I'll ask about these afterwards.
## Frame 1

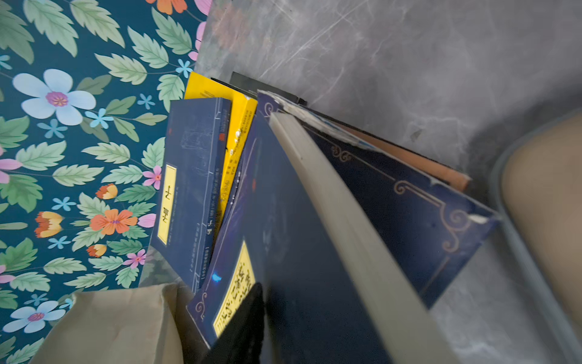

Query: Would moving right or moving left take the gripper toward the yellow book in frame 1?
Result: Left.
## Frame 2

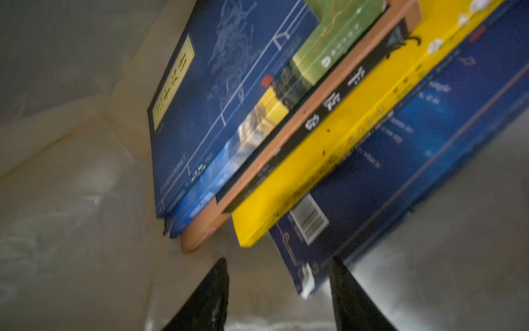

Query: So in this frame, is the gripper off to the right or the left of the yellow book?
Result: Left.
